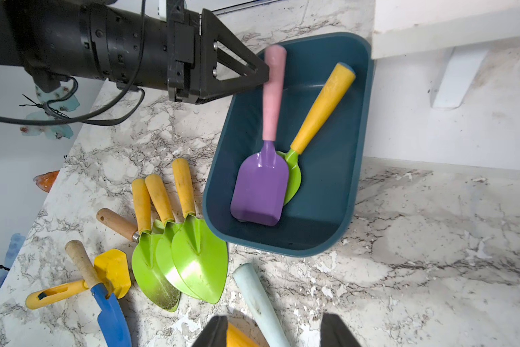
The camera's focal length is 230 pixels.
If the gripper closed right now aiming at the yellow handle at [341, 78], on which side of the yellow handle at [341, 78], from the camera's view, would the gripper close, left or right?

Left.

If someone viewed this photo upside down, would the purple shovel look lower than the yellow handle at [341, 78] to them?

No.

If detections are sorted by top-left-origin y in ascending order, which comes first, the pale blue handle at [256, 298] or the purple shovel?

The purple shovel.

